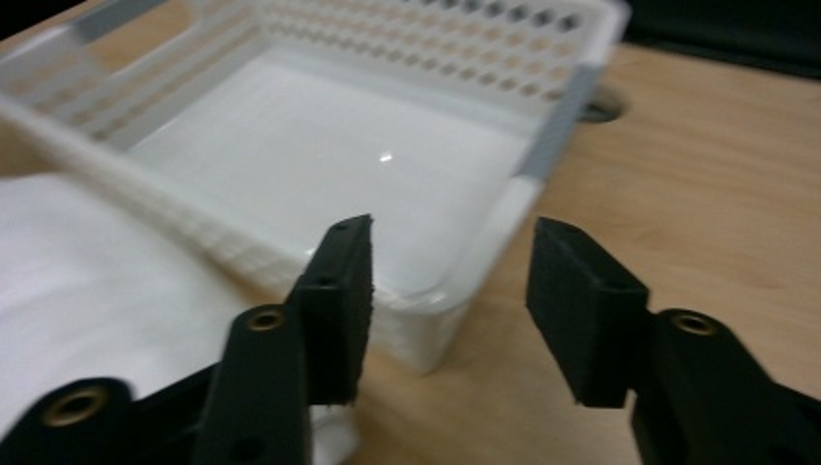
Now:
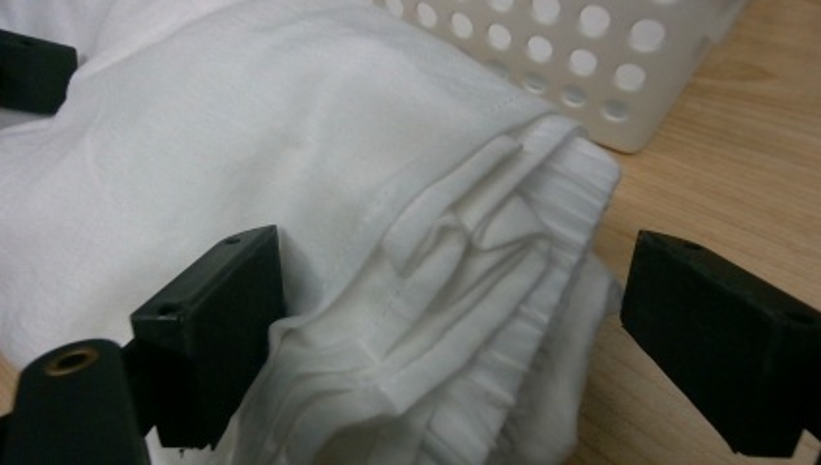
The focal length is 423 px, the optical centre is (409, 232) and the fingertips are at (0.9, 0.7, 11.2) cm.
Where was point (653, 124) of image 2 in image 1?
[434, 355]
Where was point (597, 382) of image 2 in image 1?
out of view
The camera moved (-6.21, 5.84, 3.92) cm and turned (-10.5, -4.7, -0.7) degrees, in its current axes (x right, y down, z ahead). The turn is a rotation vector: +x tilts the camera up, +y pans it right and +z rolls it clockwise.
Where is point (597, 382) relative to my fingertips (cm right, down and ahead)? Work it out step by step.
Match in image 1: out of view, so can't triangulate
Depth ≈ 12.7 cm
Right of the camera = (x − centre x) × depth / focal length = (597 − 409) × 12.7 / 423 = 5.6 cm
Down from the camera = (y − centre y) × depth / focal length = (382 − 232) × 12.7 / 423 = 4.5 cm
Offset = (right, down, depth) − fingertips = (5.6, 4.5, 12.7) − (0.9, 0.7, 11.2) = (4.7, 3.8, 1.5) cm
Is that point where the fingertips would close? no
